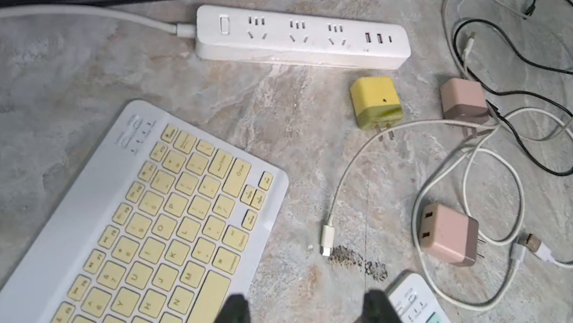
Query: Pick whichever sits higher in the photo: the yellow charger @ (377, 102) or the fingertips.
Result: The yellow charger @ (377, 102).
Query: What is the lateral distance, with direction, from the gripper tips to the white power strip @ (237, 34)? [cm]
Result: Left 6.2 cm.
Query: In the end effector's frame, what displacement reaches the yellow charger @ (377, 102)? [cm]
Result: Right 7.2 cm, down 5.5 cm, forward 24.2 cm.
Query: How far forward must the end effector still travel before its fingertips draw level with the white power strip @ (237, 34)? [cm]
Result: Roughly 25.5 cm.
